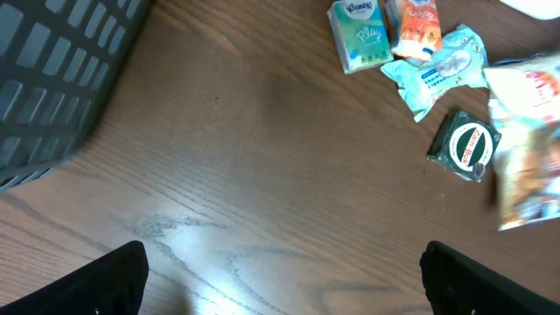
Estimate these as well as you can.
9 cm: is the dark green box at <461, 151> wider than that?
No.

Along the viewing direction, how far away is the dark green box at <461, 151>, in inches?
The dark green box at <461, 151> appears at a camera distance of 12.7 in.

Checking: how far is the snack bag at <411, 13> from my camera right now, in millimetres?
Looking through the camera, the snack bag at <411, 13> is about 290 mm away.

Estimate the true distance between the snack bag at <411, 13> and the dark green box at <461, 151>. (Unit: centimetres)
The estimated distance from the dark green box at <461, 151> to the snack bag at <411, 13> is 16.2 cm.

